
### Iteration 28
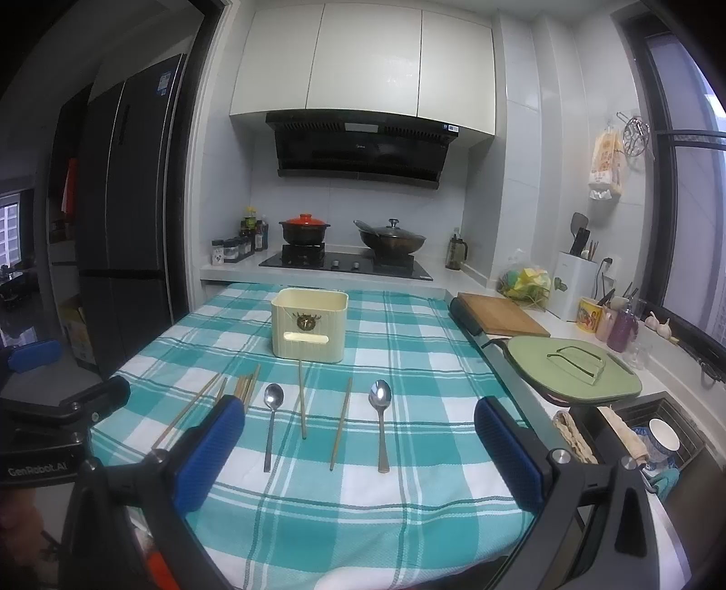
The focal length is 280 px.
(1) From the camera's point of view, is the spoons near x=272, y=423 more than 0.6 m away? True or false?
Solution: false
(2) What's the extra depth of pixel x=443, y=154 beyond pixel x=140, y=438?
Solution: 0.886 m
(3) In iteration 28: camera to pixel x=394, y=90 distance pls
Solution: 0.925 m

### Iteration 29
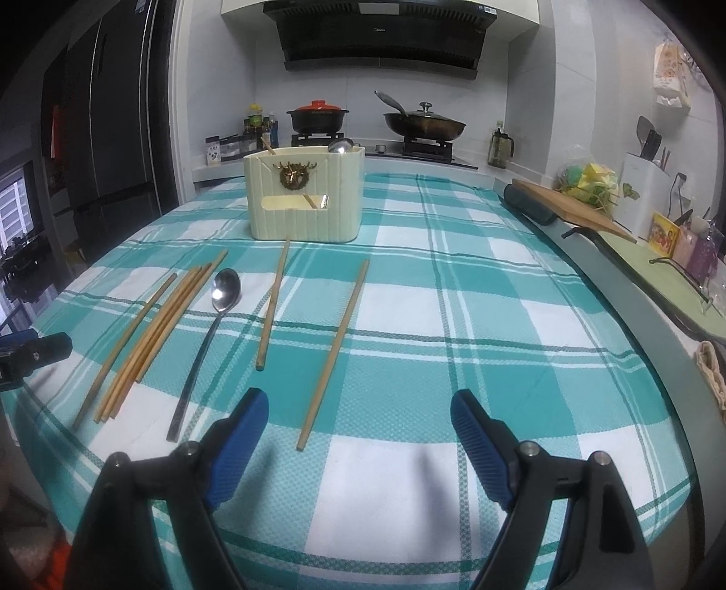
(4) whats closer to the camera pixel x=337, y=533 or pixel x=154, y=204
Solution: pixel x=337, y=533
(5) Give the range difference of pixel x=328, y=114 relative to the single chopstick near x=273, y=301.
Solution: 0.591 m
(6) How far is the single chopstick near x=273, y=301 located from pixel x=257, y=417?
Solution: 0.166 m
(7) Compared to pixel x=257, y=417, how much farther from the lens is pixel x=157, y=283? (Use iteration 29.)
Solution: 0.182 m

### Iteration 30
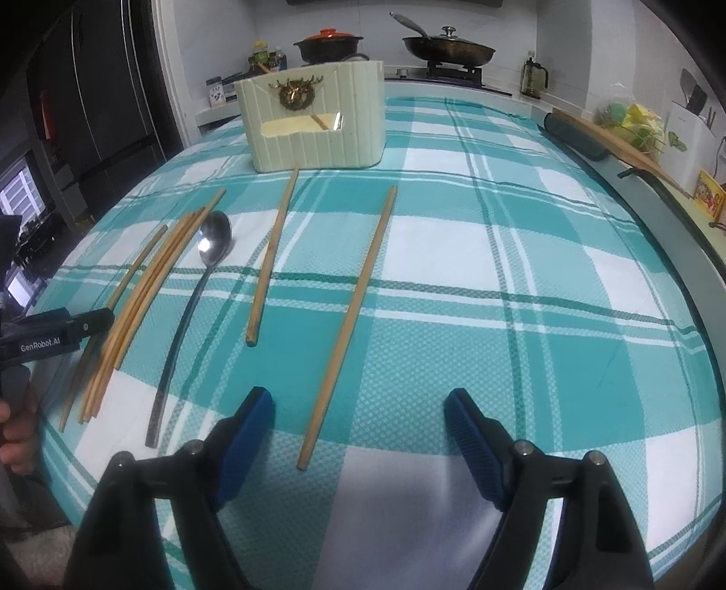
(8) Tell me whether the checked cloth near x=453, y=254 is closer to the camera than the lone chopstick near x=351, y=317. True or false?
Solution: false

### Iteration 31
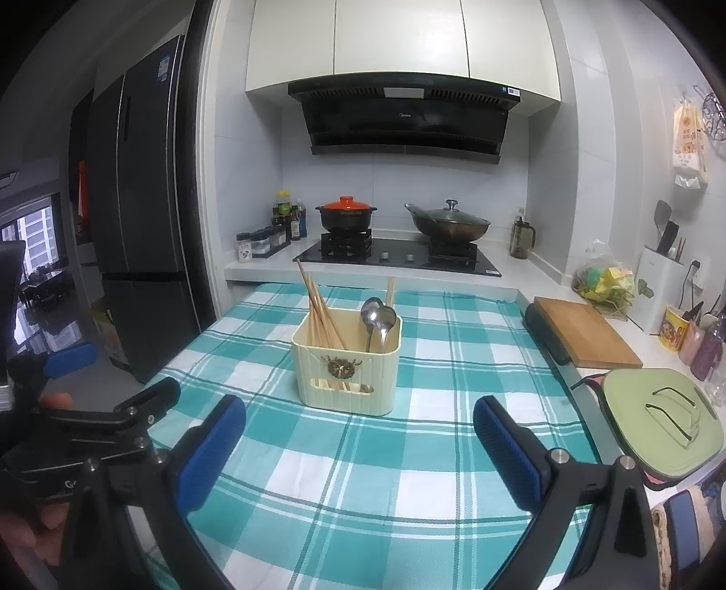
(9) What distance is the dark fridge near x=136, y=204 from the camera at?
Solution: 0.830 m
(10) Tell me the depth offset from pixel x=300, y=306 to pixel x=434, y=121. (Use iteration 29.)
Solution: 0.505 m
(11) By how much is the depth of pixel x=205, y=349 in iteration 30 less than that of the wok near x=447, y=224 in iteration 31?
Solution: 0.757 m
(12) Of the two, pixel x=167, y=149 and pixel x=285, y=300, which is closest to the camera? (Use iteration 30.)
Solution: pixel x=285, y=300
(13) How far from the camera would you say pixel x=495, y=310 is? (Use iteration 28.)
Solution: 0.789 m
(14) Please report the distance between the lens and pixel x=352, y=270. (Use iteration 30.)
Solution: 0.174 m
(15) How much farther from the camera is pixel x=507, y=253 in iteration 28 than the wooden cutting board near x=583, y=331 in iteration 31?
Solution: 0.578 m
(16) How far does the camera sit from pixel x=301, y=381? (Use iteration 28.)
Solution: 0.520 m
